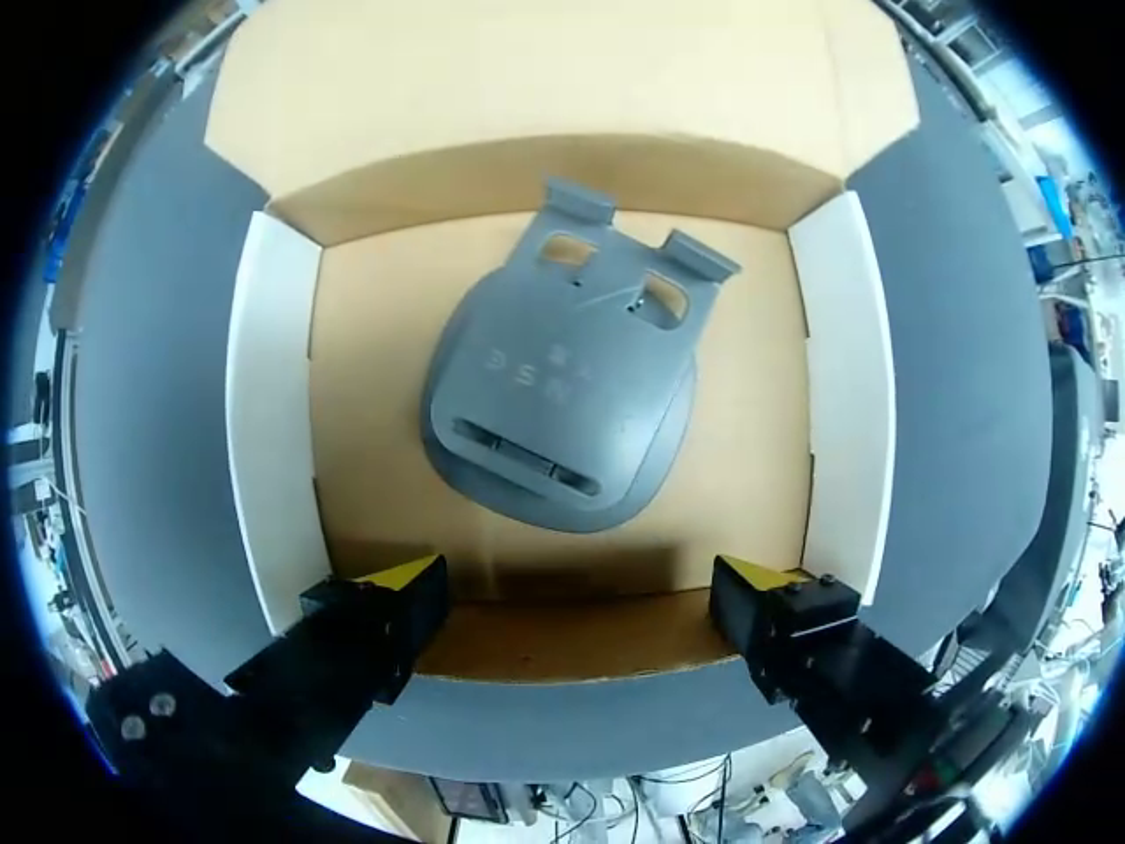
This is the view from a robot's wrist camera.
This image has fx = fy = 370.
The phone stand: how wide? 8.4 cm
From where this photo was taken, how far away is the box? 9.7 cm
Any idea how far the phone stand seen at (559, 414) is from the box seen at (283, 422)? 9.6 cm
